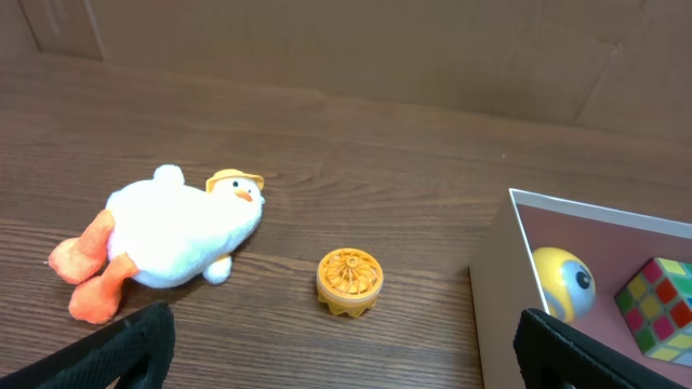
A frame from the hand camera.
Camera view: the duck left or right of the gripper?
Left.
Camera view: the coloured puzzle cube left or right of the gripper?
Right.
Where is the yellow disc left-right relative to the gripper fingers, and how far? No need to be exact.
Right 2 mm.
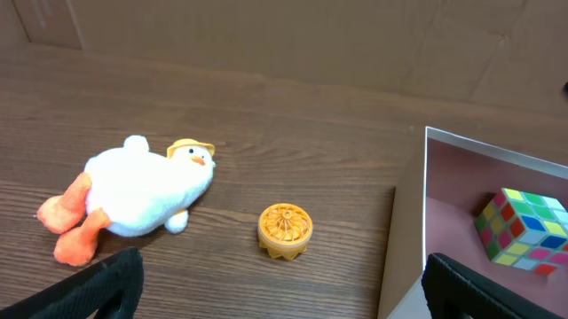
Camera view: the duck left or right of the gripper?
Left.
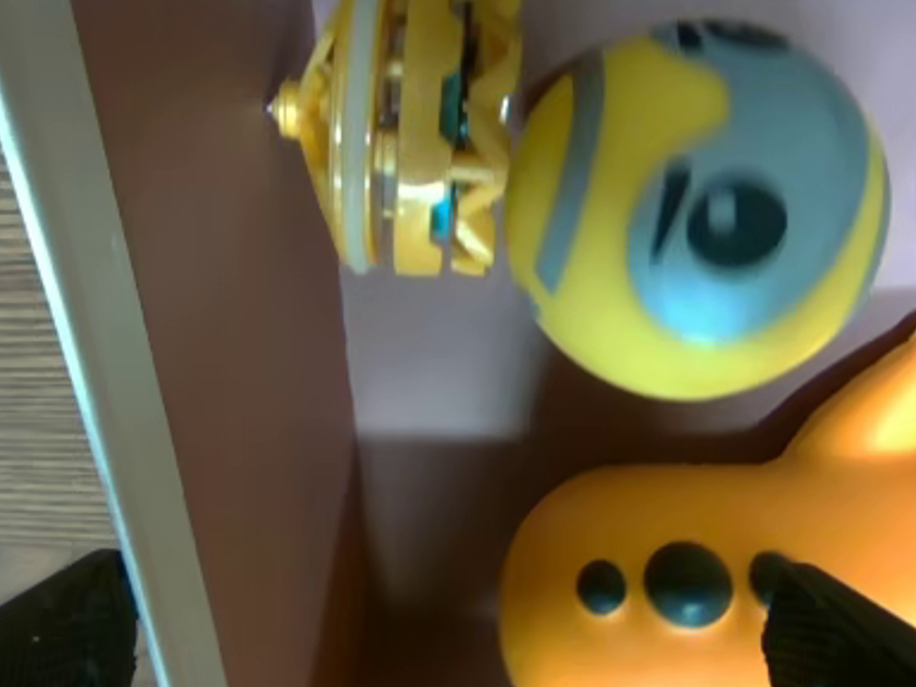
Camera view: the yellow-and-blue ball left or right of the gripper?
Right.
